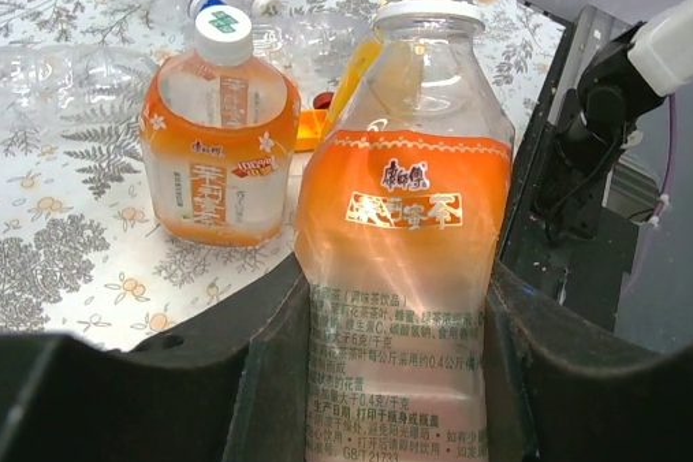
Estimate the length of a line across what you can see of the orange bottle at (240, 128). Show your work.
Actual size ≈ 9.0 cm
Endpoints: (143, 113), (296, 137)
Apparent size = √((296 - 143)² + (137 - 113)²) = 155 px
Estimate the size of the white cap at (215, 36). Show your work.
Actual size ≈ 2.9 cm
Endpoints: (196, 36), (252, 36)
Apparent size = 252 - 196 = 56 px
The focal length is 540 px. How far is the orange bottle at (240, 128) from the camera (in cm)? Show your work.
Distance = focal length · actual size / apparent size = 540 · 9.0 / 155 = 31.4 cm
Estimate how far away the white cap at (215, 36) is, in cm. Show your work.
Distance = focal length · actual size / apparent size = 540 · 2.9 / 56 = 28.0 cm
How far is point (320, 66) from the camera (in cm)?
55.0
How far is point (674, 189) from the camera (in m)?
0.61
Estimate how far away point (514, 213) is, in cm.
53.0
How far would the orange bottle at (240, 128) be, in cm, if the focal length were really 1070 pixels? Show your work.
Distance = focal length · actual size / apparent size = 1070 · 9.0 / 155 = 62.1 cm
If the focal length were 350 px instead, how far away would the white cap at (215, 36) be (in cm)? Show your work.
Distance = focal length · actual size / apparent size = 350 · 2.9 / 56 = 18.1 cm
